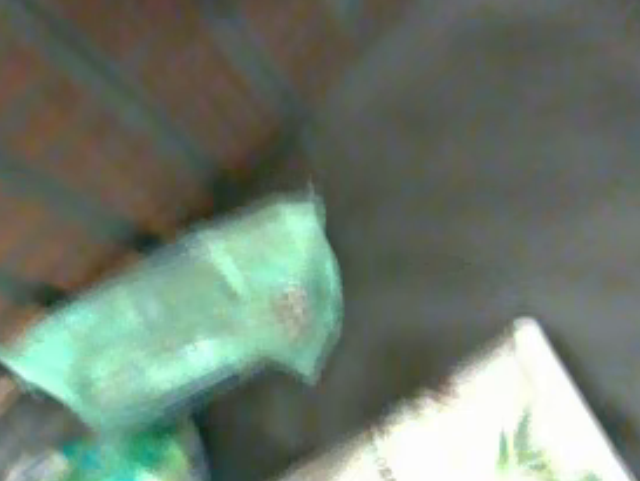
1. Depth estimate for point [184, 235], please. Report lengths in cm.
29
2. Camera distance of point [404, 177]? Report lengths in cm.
29
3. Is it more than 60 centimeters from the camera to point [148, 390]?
Nope.
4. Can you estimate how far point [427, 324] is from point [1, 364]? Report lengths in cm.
16
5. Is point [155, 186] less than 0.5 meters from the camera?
Yep.
